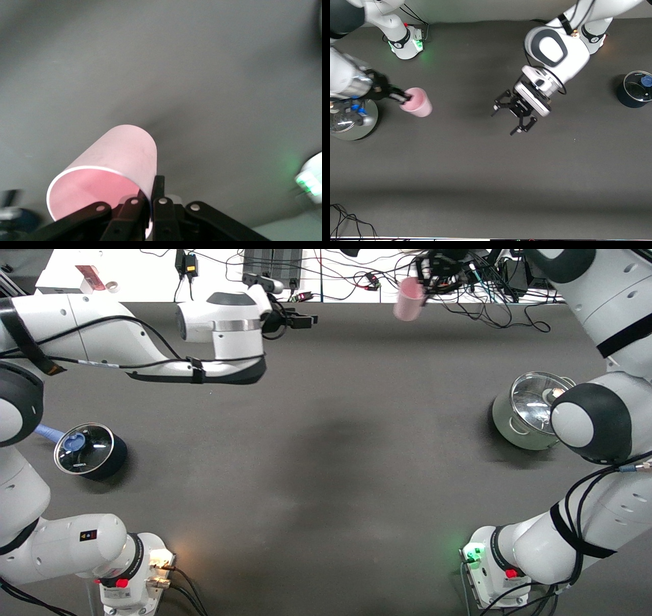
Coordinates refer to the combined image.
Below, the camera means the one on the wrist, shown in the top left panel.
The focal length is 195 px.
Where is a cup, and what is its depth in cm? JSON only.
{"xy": [118, 156], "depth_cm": 15.5}
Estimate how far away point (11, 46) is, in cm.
53.9
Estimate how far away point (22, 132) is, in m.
0.66
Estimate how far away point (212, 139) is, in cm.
63.1
